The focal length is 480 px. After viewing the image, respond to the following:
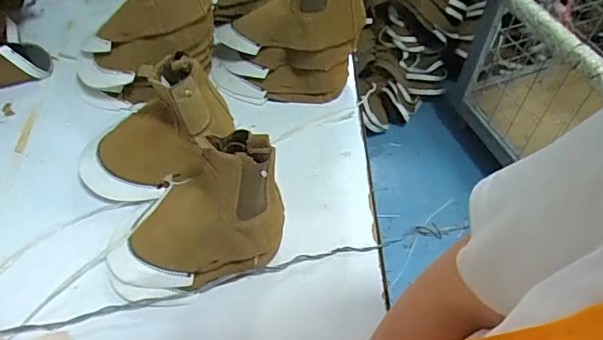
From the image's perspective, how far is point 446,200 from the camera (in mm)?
1684

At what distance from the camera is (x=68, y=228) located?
72.1 cm

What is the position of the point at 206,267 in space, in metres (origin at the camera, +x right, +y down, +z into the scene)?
(-0.127, 0.130, 0.638)

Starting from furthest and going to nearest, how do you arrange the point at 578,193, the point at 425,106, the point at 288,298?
the point at 425,106 → the point at 288,298 → the point at 578,193

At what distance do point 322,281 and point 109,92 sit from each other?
0.52 metres

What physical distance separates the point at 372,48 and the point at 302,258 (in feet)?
4.71

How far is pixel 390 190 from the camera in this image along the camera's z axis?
174.2 centimetres

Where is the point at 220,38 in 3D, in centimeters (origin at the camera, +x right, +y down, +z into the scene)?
(-15.1, -24.6, 89.3)

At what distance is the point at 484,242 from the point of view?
0.30 meters

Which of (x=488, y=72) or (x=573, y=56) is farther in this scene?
(x=488, y=72)

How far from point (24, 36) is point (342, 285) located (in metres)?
0.85

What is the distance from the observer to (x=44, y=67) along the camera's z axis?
91.6 centimetres

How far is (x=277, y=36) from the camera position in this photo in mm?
812

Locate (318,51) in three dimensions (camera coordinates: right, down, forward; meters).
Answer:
(0.028, -0.198, 0.794)

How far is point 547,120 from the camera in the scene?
1498 millimetres

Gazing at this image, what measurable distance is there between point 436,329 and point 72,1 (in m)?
1.07

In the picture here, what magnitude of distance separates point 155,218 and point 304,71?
363 mm

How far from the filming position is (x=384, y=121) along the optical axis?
73.97 inches

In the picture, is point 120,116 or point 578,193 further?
point 120,116

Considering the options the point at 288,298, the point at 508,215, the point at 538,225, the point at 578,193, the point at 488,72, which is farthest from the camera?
the point at 488,72

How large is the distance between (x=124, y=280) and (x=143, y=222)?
0.268ft

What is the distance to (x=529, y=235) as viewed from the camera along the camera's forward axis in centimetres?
25.9

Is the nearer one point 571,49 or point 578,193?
point 578,193
